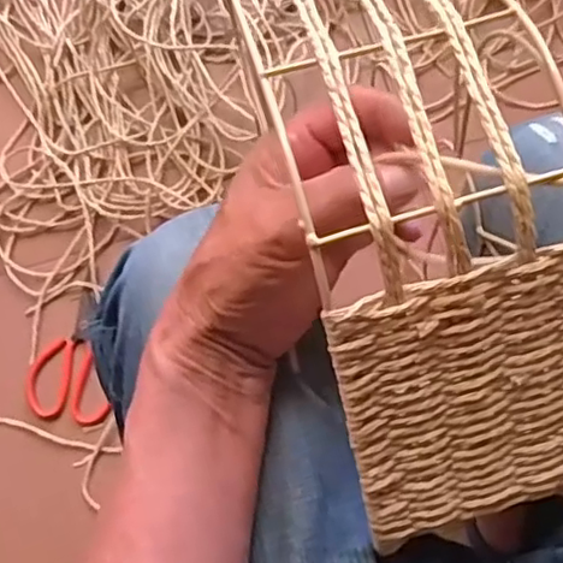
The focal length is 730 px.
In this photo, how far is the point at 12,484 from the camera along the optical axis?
817 mm

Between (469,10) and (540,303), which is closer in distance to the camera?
(540,303)

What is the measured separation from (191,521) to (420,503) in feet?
0.364

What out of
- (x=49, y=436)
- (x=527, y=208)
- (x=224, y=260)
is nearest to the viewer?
(x=527, y=208)

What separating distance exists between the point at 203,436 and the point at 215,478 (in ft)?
0.066

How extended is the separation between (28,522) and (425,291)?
667mm

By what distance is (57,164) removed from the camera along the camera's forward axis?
869 mm

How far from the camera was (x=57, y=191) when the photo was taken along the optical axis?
877 millimetres

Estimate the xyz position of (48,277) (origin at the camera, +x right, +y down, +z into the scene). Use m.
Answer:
(-0.266, -0.005, 0.856)

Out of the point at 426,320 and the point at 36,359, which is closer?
the point at 426,320

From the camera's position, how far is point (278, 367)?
387 mm

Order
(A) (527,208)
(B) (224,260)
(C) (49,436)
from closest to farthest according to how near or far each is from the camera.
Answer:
1. (A) (527,208)
2. (B) (224,260)
3. (C) (49,436)

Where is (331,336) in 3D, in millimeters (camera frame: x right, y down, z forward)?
(21, 22, 299)

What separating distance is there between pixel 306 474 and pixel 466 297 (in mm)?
139

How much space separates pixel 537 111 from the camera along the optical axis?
0.874m

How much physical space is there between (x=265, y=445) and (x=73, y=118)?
632 mm

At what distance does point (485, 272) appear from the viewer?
296 mm

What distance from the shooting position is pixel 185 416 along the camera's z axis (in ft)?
1.113

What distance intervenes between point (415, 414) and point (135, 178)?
24.36 inches

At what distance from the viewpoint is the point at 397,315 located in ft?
0.985

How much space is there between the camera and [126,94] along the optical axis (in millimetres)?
896

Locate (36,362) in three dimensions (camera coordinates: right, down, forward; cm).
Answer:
(-27.6, 9.1, 84.6)

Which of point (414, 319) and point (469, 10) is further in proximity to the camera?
point (469, 10)
